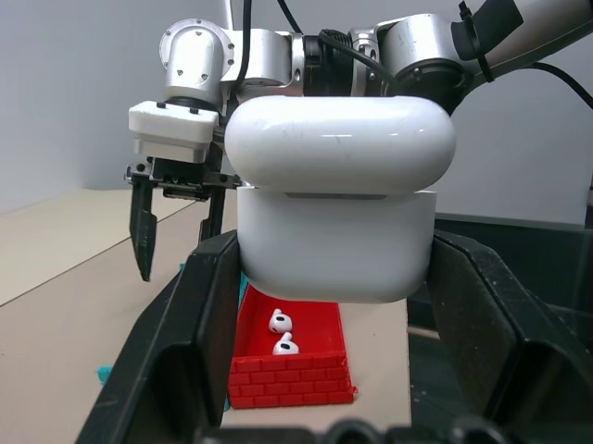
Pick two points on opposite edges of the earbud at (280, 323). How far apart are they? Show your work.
Actual span ~ 1.7 cm
Edges: (280, 310), (280, 333)
Apparent span = 333 - 310 = 23 px
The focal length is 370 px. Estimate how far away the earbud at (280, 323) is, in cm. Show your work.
Depth = focal length * actual span / apparent span = 370 * 1.7 / 23 = 27.3 cm
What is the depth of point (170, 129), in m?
0.239
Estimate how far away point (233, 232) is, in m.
0.099
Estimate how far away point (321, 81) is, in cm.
30.3
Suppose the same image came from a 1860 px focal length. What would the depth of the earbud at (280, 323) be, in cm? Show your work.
Depth = focal length * actual span / apparent span = 1860 * 1.7 / 23 = 137.5 cm
